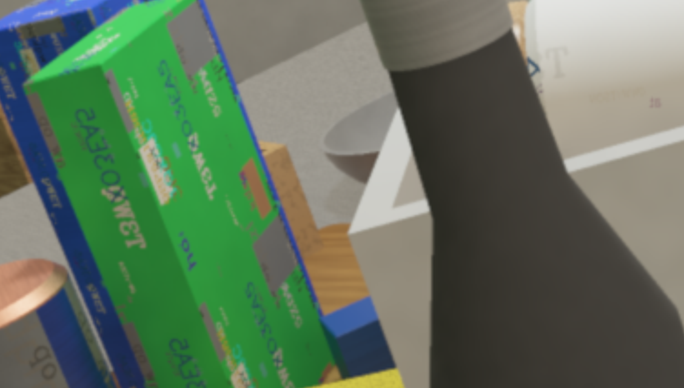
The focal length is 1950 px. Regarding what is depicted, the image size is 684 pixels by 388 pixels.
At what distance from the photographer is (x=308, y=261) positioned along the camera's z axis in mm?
1011

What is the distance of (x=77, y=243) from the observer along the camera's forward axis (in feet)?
2.882

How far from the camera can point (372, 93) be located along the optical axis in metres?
1.298

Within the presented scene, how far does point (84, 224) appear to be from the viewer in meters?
0.762

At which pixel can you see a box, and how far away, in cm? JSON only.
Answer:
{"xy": [179, 217], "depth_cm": 76.2}

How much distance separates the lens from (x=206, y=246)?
77.7 cm

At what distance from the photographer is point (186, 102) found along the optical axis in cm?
78.7

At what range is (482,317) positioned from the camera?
16.60 inches

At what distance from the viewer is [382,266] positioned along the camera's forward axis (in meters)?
0.633
